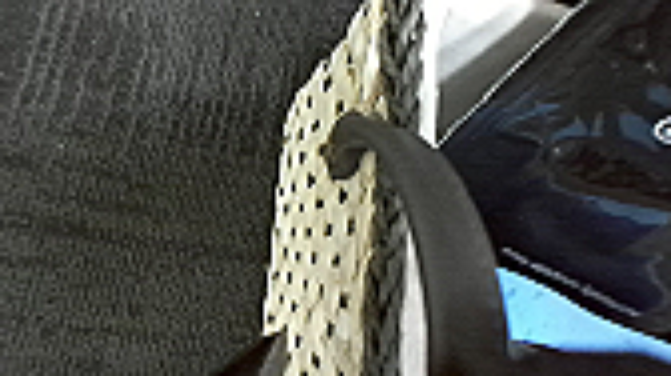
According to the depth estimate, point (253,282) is 265 millimetres from the camera.
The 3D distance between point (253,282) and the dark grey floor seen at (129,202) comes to 102 millimetres.
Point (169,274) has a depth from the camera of 245 millimetres.
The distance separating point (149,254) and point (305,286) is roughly 119 millimetres.
